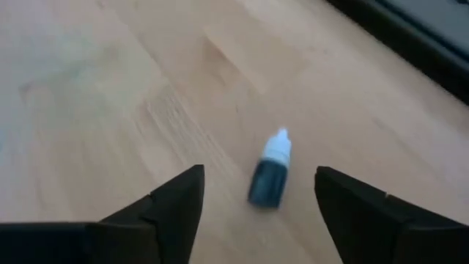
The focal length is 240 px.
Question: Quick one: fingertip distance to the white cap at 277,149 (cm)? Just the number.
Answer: 4.3

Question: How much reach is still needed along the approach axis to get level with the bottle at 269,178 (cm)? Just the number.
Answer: 2.5

